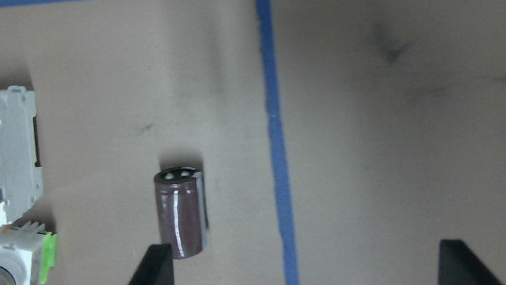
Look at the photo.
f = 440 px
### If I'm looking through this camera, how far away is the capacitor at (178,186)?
approx. 268 mm

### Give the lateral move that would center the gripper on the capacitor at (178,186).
left: 68 mm

